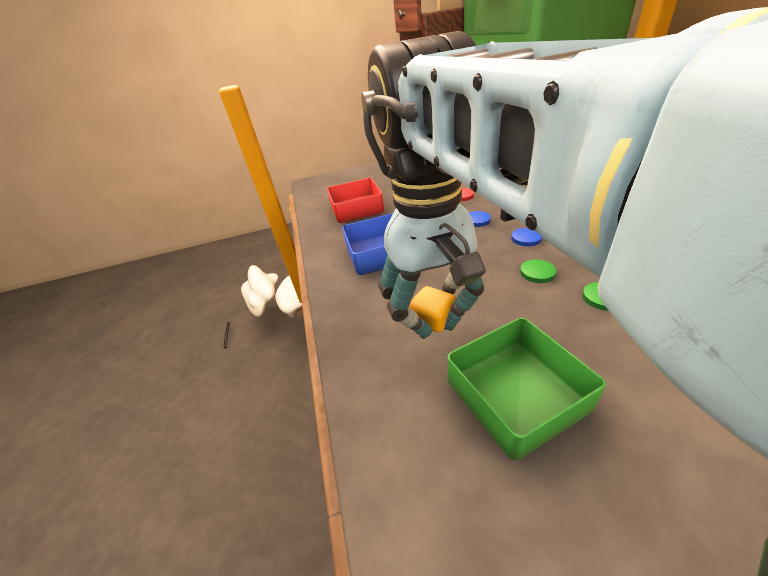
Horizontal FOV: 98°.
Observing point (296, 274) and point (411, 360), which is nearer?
point (411, 360)

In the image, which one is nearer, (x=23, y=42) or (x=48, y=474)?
(x=48, y=474)

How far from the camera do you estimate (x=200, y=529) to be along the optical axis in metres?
1.123

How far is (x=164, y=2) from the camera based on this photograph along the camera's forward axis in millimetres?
1918

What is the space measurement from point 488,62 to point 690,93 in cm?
8.5

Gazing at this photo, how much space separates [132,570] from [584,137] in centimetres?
159.5

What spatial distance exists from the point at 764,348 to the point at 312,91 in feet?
9.068

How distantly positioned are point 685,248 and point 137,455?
1.820 m

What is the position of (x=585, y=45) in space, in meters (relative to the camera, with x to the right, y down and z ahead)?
(0.081, -0.098, 0.134)

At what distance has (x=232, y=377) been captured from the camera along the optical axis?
162.0cm

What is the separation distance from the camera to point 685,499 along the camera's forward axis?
323mm

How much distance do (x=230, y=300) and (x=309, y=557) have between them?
151.7 centimetres

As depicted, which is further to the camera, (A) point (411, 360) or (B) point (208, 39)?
(B) point (208, 39)

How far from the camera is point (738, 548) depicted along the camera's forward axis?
0.291m

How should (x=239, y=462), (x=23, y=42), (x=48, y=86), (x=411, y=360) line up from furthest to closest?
1. (x=48, y=86)
2. (x=23, y=42)
3. (x=239, y=462)
4. (x=411, y=360)

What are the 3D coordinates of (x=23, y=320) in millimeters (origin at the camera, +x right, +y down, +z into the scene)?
(-2426, 219, 2242)

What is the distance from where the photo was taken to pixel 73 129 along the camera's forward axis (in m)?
2.136

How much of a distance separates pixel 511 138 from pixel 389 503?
367 millimetres

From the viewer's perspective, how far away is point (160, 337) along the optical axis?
6.305ft

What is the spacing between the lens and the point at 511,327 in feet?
1.512

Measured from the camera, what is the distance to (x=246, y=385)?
1571 mm

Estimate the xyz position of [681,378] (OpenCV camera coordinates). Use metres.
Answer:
(0.060, 0.018, 0.067)

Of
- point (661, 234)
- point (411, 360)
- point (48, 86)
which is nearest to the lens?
point (661, 234)
